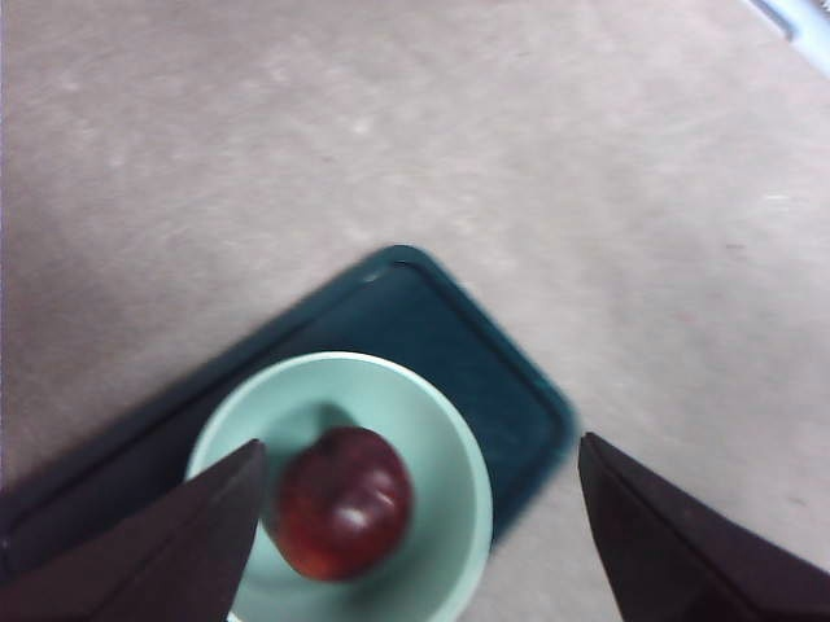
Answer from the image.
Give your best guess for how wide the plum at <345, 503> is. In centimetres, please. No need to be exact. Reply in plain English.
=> The real width of the plum at <345, 503> is roughly 6 cm.
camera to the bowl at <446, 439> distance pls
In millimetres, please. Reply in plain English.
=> The camera sees the bowl at <446, 439> at a depth of 276 mm.
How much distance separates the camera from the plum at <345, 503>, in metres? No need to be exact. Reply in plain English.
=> The z-distance from the camera to the plum at <345, 503> is 0.25 m.
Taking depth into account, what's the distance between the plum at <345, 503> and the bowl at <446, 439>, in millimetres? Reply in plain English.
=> Straight-line distance, the plum at <345, 503> to the bowl at <446, 439>: 55 mm.
